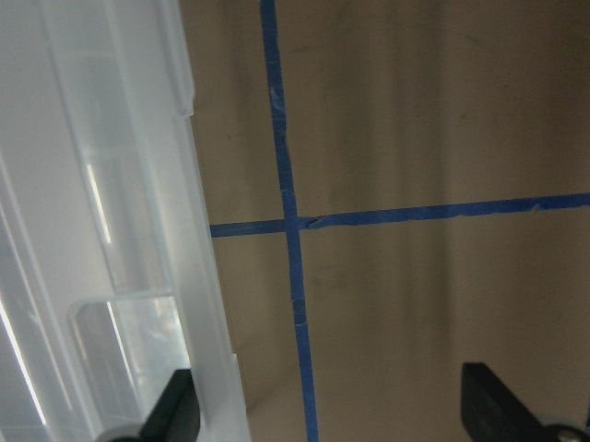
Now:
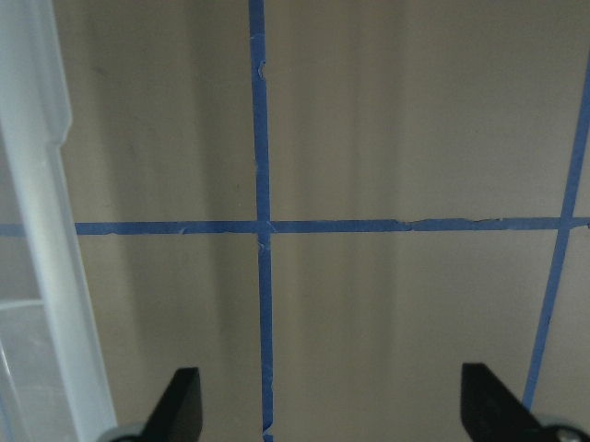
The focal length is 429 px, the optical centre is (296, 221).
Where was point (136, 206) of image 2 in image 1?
[490, 184]
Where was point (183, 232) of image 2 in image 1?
[536, 209]
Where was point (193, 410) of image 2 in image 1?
on the gripper
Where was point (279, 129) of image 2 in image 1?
out of view
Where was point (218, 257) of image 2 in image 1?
[568, 234]
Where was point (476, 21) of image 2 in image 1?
out of view
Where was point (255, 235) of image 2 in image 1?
out of view
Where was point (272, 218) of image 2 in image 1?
out of view
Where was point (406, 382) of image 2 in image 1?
out of view
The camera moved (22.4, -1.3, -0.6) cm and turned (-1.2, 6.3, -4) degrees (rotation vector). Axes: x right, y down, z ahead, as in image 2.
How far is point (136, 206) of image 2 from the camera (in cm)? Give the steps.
In image 1: (490, 184)
Lens distortion: small
With the camera's turn undone = (490, 184) rotated by (1.2, -6.3, 4) degrees = (438, 188)
Disparity in x = 438 - 136 = 302 px
Pixels from centre = 438 - 296 = 142 px
Depth = (focal length · move right - pixels from centre · move ahead) / disparity = (429 · 22.4 - 142 · (-0.6)) / 302 = (9609.6 - (-85.2)) / 302 = 9694.8 / 302 = 32.1 cm
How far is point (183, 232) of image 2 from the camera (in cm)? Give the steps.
In image 1: (536, 209)
Lens distortion: small
With the camera's turn undone = (536, 209) rotated by (1.2, -6.3, 4) degrees = (478, 215)
Disparity in x = 478 - 183 = 295 px
Pixels from centre = 478 - 296 = 182 px
Depth = (focal length · move right - pixels from centre · move ahead) / disparity = (429 · 22.4 - 182 · (-0.6)) / 295 = (9609.6 - (-109.2)) / 295 = 9718.8 / 295 = 32.9 cm
